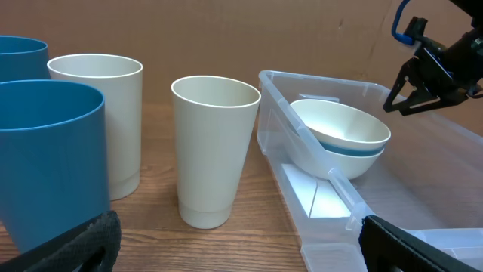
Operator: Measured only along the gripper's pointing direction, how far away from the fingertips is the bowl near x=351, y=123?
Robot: 14.8 inches.
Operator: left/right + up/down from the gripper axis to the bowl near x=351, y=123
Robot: 8.5 inches right / 4.6 inches down.
